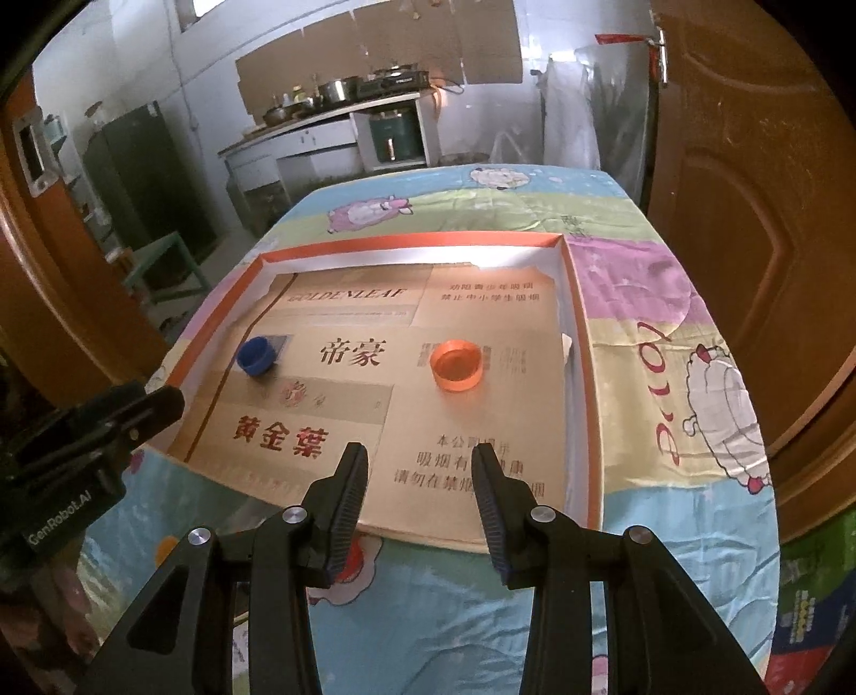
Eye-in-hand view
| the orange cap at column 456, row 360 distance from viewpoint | 19 centimeters |
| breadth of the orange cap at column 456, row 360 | 3 centimeters |
